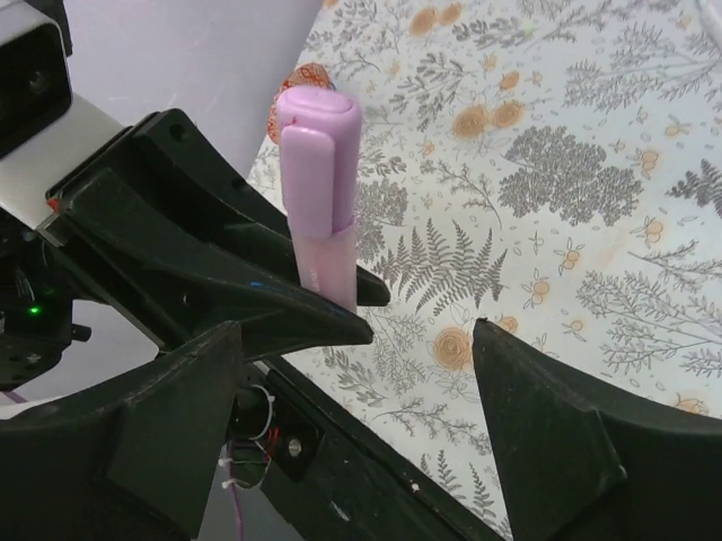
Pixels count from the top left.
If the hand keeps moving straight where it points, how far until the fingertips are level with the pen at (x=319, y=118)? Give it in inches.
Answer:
Something like 0.9 inches.
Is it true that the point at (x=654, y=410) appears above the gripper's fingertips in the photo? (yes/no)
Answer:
No.
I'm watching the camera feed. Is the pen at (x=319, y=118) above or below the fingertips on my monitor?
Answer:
In the image, the pen at (x=319, y=118) is above the fingertips.
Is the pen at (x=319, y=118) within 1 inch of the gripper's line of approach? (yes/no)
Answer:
no
